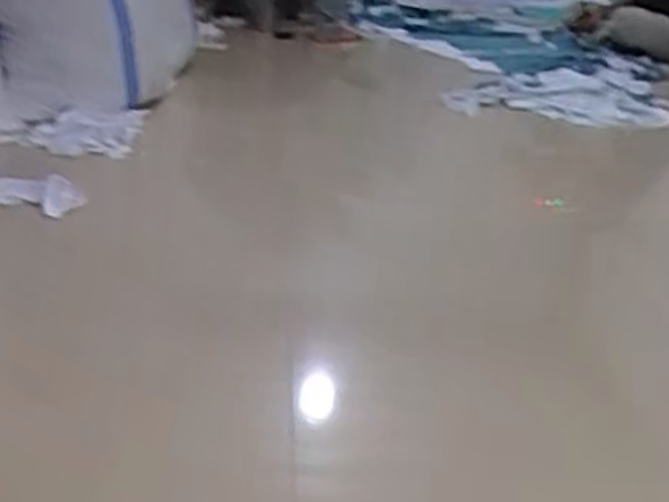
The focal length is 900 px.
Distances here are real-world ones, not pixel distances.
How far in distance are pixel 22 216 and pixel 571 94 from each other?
1.694m

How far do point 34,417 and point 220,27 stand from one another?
5.655 ft

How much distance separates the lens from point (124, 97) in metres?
1.932

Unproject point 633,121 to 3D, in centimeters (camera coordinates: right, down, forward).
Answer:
(93.3, -40.5, 281.2)

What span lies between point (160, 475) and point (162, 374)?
0.335 metres

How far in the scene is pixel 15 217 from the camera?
62.10 inches

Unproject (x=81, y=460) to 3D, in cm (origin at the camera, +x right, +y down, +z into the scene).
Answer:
(-33.7, 27.8, 119.6)

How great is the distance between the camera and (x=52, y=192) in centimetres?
160.7

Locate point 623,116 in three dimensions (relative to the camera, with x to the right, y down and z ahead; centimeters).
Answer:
(90.4, -41.9, 281.3)

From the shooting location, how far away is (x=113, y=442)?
3.931 ft

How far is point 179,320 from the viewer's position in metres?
1.528

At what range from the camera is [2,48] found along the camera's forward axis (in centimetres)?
185.8

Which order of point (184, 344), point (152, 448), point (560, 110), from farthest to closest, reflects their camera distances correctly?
point (560, 110) → point (184, 344) → point (152, 448)

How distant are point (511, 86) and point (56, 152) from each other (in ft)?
4.687

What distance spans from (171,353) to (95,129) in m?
0.650

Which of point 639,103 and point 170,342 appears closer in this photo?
point 170,342

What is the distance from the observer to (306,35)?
2877 mm

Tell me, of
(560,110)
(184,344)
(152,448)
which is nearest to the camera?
(152,448)

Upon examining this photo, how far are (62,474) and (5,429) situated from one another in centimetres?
11.2

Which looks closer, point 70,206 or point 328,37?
point 70,206

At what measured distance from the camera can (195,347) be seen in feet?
5.066

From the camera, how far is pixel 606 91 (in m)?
2.818
